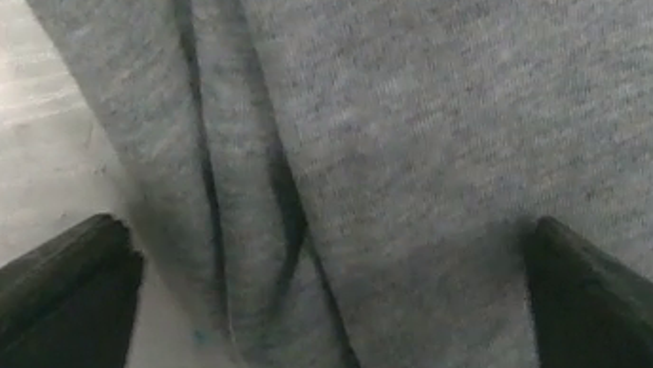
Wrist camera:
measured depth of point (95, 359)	12.8 cm.
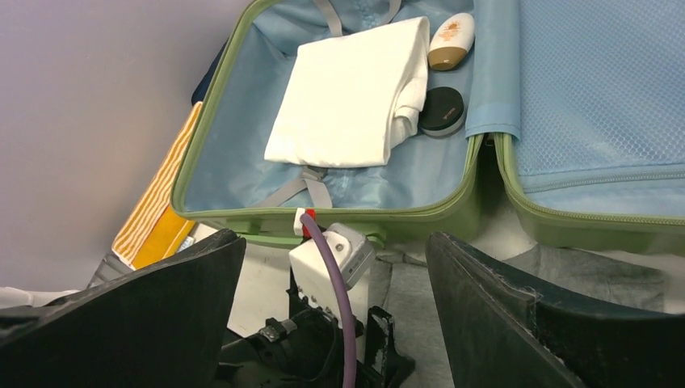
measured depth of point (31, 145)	60.5 cm.
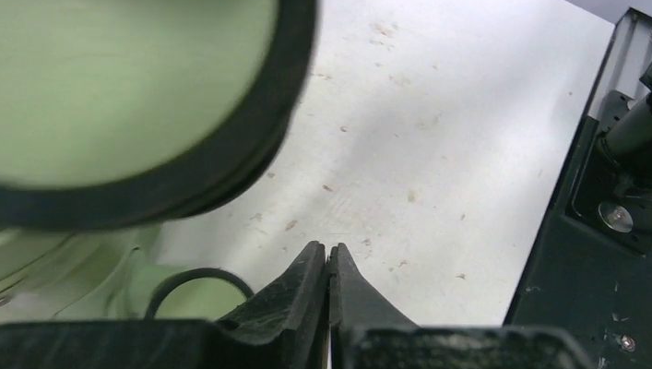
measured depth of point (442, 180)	32.3 cm.
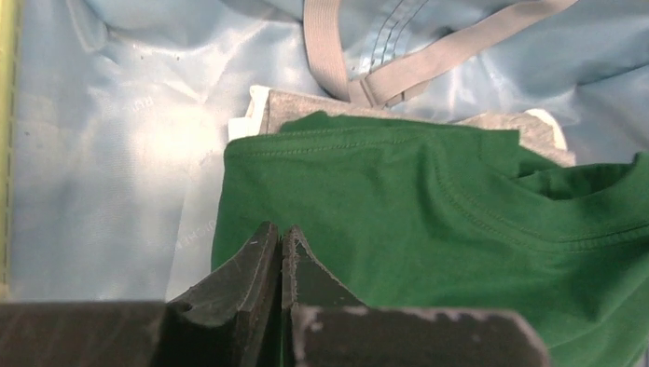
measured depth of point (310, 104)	22.2 cm.
